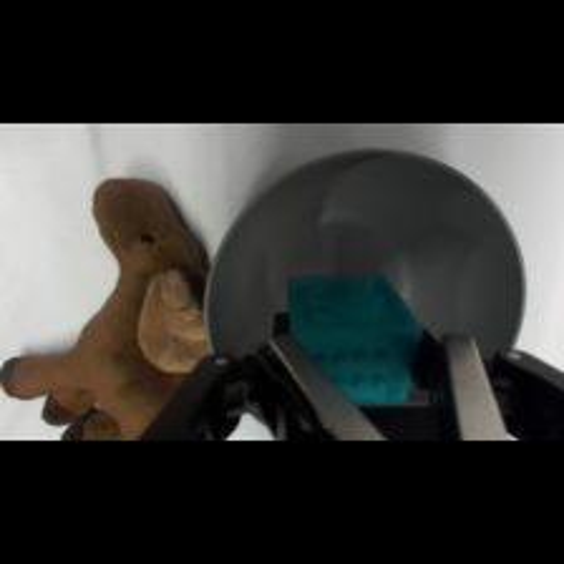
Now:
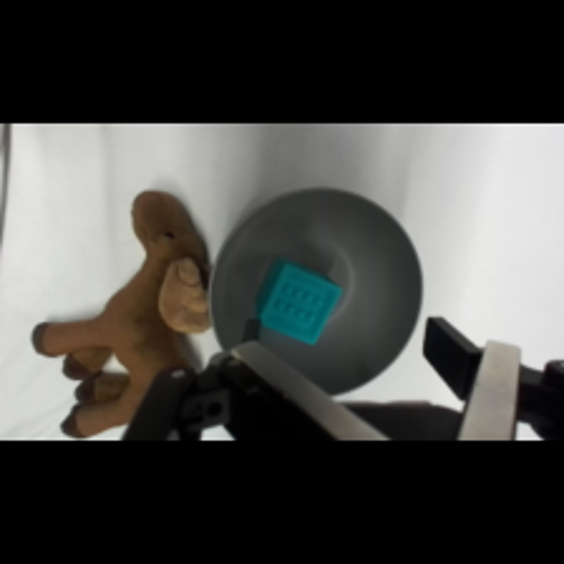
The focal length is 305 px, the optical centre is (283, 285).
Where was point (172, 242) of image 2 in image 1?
[151, 249]
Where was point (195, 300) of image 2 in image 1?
[189, 327]
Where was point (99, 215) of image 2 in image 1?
[64, 217]
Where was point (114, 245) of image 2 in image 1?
[88, 255]
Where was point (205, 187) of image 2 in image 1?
[196, 167]
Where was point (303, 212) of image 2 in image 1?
[333, 191]
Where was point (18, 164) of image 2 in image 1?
out of view
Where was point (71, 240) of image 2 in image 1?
[35, 252]
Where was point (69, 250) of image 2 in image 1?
[34, 265]
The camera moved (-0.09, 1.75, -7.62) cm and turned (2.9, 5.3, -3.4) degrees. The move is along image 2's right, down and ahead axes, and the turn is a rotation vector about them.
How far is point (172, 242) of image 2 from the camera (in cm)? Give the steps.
In image 1: (151, 249)
Lens distortion: small
Corrected for the turn = (151, 249) rotated by (-2.9, -5.3, 3.4) degrees = (119, 254)
Disparity in x = 119 - 172 = -53 px
Pixels from centre = 119 - 283 = -164 px
Depth = (focal length * move right - pixels from centre * move ahead) / disparity = (305 * (-0.09) - (-164) * (-7.62)) / (-53) = (-27.45 - 1249.68) / (-53) = -1277.13 / (-53) = 24.1 cm
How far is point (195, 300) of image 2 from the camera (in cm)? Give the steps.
In image 1: (189, 327)
Lens distortion: small
Corrected for the turn = (189, 327) rotated by (-2.9, -5.3, 3.4) degrees = (153, 338)
Disparity in x = 153 - 195 = -42 px
Pixels from centre = 153 - 283 = -130 px
Depth = (focal length * move right - pixels from centre * move ahead) / disparity = (305 * (-0.09) - (-130) * (-7.62)) / (-42) = (-27.45 - 990.6) / (-42) = -1018.05 / (-42) = 24.2 cm
